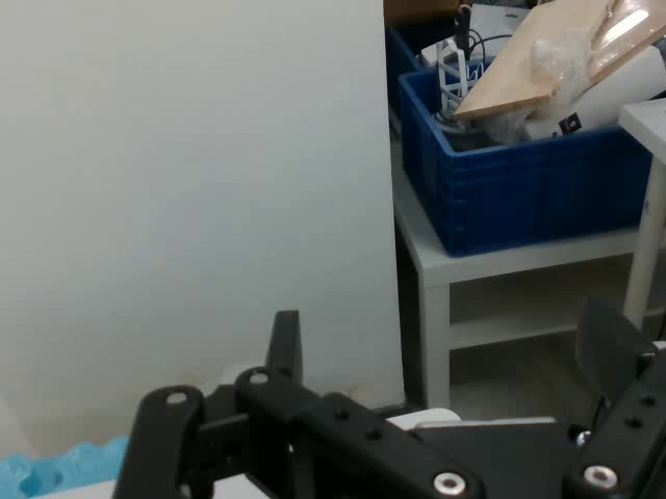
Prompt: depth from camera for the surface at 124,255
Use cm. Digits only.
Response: 109.8

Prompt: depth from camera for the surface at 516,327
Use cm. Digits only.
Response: 136.9

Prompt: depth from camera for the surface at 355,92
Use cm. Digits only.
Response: 100.1

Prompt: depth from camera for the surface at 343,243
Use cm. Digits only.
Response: 117.2

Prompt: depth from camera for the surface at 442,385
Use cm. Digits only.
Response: 143.9

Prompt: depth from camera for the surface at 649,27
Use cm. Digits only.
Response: 100.6

